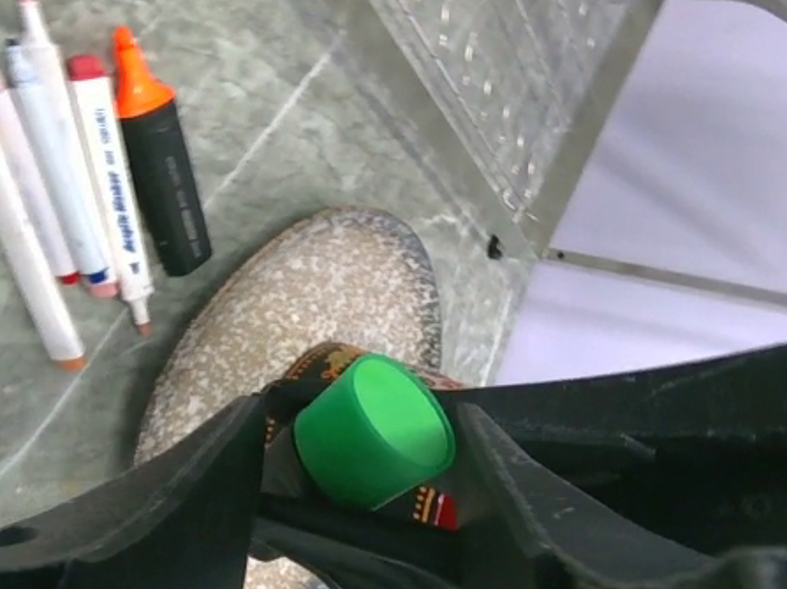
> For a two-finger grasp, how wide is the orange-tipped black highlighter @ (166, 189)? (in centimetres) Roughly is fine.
Roughly 2cm
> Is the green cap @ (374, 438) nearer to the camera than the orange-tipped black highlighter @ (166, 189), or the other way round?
The green cap
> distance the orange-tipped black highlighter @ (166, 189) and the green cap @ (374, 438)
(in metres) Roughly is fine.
Roughly 0.19m
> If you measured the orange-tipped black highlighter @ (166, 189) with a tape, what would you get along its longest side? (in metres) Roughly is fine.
Roughly 0.10m
